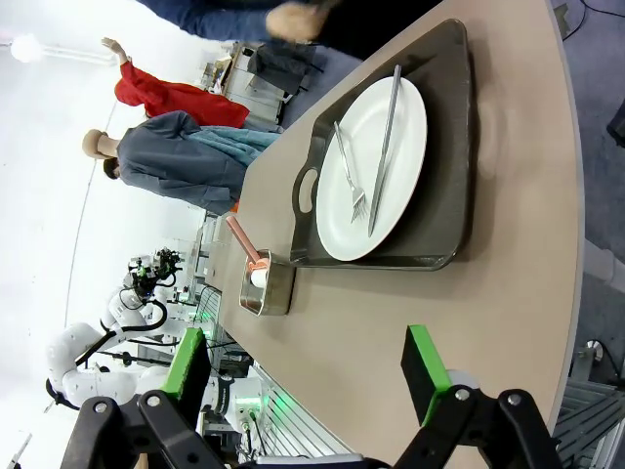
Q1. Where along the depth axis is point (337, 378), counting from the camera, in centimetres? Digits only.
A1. 45.4

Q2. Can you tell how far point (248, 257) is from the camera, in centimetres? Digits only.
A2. 79.0

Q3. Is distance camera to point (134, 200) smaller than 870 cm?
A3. yes

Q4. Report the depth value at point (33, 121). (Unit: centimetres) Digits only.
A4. 362.1

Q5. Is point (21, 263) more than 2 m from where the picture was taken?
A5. yes

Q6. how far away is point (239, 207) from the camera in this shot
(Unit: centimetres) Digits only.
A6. 127.0

